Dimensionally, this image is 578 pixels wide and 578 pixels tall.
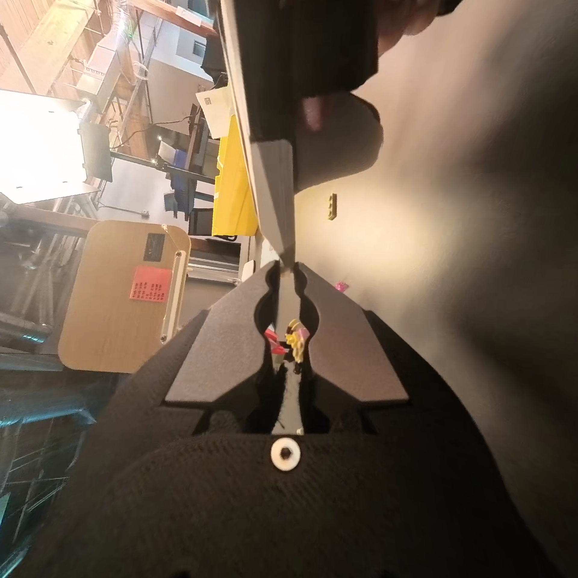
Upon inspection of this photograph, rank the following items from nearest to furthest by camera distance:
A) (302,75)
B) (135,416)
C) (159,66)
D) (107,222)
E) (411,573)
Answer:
(411,573) < (135,416) < (302,75) < (107,222) < (159,66)

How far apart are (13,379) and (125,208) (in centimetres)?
328.5

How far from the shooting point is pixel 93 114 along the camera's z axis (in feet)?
12.001

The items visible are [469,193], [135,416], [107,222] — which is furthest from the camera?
[107,222]

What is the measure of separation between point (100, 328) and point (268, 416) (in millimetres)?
467

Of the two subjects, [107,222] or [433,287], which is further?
[107,222]

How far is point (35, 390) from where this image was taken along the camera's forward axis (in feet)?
11.336

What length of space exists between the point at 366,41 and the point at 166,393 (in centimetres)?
12.7

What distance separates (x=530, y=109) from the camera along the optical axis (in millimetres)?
92

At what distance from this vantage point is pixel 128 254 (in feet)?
1.861

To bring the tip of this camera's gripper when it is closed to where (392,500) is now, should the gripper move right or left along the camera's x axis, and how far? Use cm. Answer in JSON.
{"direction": "right", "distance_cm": 1.9}

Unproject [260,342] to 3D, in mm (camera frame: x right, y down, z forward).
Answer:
(-9, 18, 81)

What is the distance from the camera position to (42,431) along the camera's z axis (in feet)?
12.948

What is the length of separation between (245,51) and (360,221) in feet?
0.442

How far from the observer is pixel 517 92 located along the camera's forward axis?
97 millimetres

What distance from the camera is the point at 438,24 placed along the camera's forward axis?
0.461 ft

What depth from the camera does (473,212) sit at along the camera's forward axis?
0.106 metres

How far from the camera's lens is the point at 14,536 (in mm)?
3399

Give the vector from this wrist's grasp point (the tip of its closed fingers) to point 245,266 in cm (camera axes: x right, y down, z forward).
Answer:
(-11.7, -4.6, 50.5)

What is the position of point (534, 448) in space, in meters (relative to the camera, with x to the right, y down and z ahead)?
(0.078, 0.051, 0.077)

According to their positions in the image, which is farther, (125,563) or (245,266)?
(245,266)

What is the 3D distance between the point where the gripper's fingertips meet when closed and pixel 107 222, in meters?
0.625

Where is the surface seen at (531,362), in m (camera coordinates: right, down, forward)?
(0.081, 0.024, 0.081)

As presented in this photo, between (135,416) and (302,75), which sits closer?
(135,416)

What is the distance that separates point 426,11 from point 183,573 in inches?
7.44

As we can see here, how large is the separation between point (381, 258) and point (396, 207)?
0.107ft

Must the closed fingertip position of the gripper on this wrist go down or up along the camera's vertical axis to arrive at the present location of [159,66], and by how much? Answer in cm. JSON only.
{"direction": "up", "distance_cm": 454.7}
